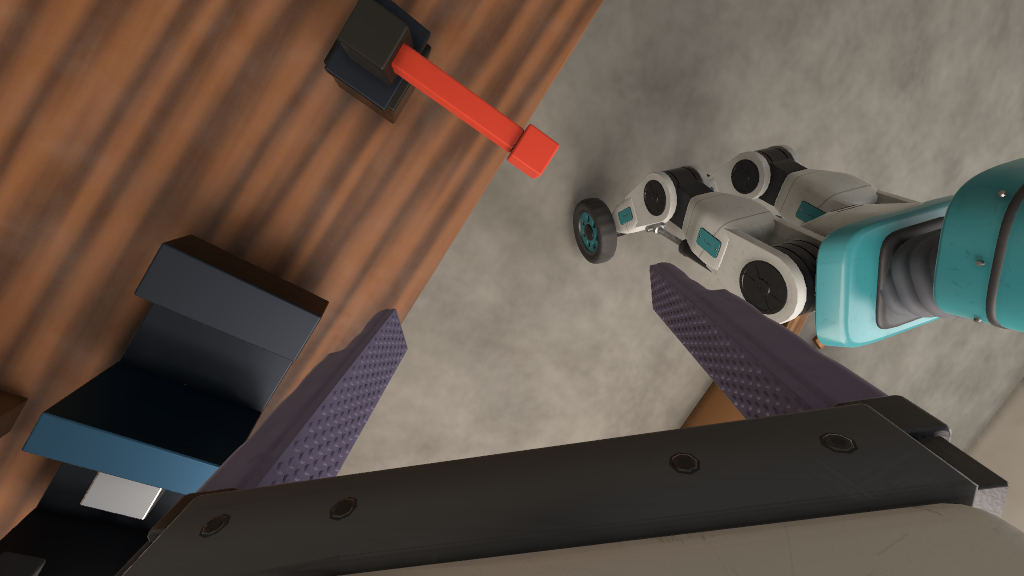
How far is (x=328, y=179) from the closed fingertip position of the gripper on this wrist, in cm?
30.3

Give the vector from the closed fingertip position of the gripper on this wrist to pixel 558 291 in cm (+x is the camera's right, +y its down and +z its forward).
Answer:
(15.8, 0.2, 122.3)

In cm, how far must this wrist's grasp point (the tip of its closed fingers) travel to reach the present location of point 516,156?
14.3

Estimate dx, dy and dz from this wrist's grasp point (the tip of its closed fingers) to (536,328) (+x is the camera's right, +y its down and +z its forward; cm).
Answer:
(8.1, 13.4, 123.7)

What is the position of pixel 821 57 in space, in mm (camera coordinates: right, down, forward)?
(1125, -838, 1477)

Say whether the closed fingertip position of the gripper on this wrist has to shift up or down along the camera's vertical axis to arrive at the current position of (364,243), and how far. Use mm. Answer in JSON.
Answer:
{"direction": "up", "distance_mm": 58}

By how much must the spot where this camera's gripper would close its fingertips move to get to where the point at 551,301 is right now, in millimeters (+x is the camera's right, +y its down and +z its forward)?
(133, 37, 1226)

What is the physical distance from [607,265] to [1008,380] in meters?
2.81

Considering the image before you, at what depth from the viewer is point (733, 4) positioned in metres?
1.33

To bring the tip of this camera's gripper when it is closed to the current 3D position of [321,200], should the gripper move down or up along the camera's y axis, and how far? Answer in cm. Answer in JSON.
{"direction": "up", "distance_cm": 10.0}

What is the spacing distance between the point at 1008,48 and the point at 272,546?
2.89 meters

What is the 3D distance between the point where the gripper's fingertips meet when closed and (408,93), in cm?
25.9

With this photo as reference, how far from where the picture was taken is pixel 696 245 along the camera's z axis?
2.794 feet

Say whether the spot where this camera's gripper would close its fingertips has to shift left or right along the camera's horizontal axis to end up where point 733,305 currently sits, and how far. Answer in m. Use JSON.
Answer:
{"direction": "right", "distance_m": 0.070}

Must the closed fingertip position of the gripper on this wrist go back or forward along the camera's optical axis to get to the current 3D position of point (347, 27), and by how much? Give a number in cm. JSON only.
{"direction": "forward", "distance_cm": 6.2}

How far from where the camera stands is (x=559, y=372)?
4.984 feet

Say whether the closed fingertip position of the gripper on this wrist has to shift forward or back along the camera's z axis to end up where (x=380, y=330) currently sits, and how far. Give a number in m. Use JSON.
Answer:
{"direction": "back", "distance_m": 0.023}

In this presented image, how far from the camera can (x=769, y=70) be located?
1433mm

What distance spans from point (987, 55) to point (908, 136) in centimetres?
47.4

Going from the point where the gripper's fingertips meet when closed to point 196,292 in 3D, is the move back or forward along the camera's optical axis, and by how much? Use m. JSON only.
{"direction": "forward", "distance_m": 0.126}
